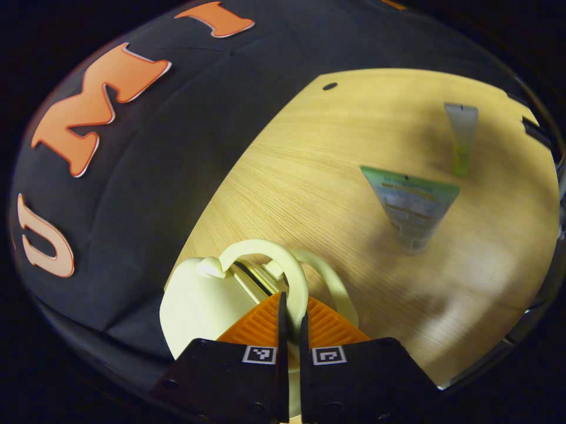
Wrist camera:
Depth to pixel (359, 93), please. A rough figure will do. Somewhere near 9in.
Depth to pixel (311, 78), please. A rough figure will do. Somewhere near 14in.
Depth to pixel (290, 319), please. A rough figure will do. Somewhere near 4in.
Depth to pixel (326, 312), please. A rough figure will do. Somewhere near 4in.
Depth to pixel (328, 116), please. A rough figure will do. Somewhere near 10in.
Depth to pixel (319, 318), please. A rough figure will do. Somewhere near 4in.
